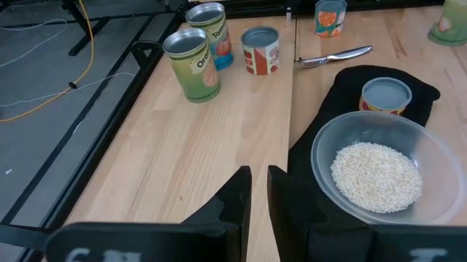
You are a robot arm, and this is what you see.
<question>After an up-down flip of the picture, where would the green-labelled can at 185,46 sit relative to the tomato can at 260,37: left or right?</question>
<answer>left</answer>
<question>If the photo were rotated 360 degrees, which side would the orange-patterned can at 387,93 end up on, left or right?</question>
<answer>right</answer>
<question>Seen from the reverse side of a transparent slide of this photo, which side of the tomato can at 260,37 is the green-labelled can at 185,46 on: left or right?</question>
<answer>right</answer>
